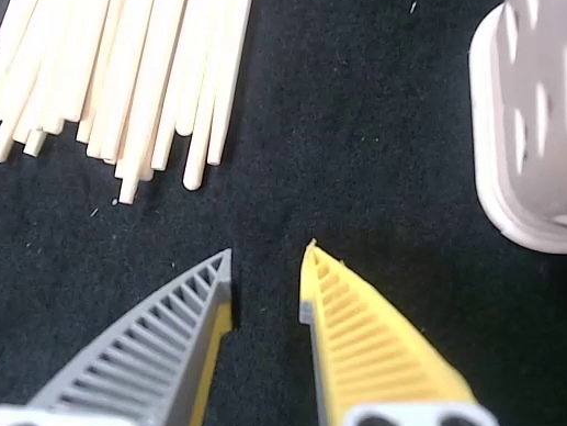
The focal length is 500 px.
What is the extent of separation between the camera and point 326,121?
0.15 metres

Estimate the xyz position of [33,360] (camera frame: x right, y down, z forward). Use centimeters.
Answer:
(-8.0, 4.7, 15.9)

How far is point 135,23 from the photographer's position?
165 mm

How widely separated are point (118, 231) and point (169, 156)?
29 mm

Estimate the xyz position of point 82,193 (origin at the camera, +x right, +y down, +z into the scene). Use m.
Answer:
(-0.067, -0.006, 0.164)

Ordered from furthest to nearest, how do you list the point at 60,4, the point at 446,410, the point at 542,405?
the point at 60,4
the point at 542,405
the point at 446,410

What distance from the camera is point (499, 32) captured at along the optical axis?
132 millimetres

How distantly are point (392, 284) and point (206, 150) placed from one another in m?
0.07

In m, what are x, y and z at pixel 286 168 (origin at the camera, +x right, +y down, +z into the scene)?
(0.001, -0.014, 0.154)

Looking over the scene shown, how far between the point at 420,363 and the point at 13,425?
2.48 inches

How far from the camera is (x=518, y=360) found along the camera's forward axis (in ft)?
0.45

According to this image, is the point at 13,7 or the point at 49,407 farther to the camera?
the point at 13,7

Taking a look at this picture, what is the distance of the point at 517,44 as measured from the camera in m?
0.12

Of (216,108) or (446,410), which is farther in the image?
(216,108)

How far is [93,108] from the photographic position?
0.536 ft

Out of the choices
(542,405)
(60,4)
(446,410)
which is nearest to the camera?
(446,410)

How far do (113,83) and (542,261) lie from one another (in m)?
0.14

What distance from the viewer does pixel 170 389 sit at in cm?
8.9

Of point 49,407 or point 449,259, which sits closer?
point 49,407

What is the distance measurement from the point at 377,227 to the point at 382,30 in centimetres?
6.2

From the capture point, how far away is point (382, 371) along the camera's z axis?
81 mm

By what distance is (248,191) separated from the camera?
0.15 meters

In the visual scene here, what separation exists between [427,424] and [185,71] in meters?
0.13
